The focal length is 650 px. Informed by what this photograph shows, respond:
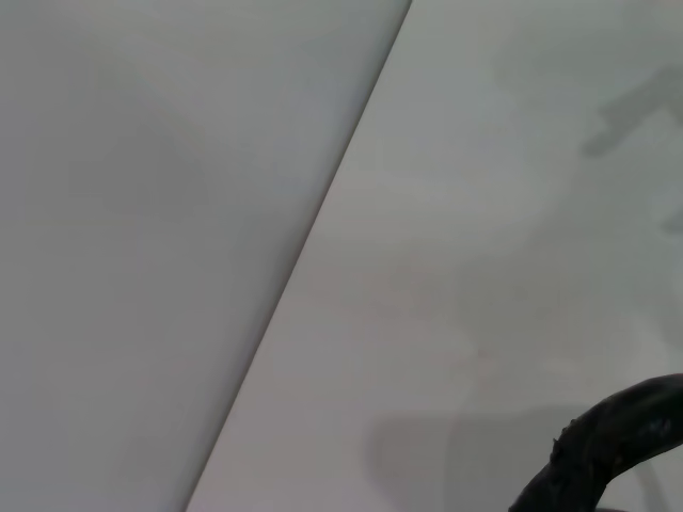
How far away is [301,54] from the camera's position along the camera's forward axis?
0.429 meters

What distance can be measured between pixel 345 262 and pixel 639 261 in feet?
0.591

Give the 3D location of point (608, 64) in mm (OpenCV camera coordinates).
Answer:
(177, -126, 425)

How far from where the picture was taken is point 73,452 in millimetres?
334

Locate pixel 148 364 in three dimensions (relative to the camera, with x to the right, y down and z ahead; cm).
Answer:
(-10.4, 5.9, 36.7)

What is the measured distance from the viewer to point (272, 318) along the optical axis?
0.449 m

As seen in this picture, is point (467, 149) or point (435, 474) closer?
point (435, 474)

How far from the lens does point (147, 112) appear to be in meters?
0.330

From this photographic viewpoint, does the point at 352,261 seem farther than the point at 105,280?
Yes

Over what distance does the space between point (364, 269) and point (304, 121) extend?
0.110 meters

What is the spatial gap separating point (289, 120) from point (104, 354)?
0.630ft

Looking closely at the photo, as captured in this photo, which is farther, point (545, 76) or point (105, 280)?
point (545, 76)

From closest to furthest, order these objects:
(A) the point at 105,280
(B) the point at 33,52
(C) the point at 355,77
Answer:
(B) the point at 33,52
(A) the point at 105,280
(C) the point at 355,77

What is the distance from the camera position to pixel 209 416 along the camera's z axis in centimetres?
42.5

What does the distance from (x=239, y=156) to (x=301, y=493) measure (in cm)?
20.4

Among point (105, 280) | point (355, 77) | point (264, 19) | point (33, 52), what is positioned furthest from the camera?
point (355, 77)

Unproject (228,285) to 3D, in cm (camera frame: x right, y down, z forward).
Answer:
(-6.7, 1.7, 41.3)

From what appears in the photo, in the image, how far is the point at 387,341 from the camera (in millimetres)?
402

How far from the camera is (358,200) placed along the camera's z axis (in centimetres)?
46.2

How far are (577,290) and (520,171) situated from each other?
91 millimetres

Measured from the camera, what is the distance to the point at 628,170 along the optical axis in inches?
15.23

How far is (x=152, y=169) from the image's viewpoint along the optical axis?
34.0 centimetres

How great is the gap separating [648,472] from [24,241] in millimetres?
307
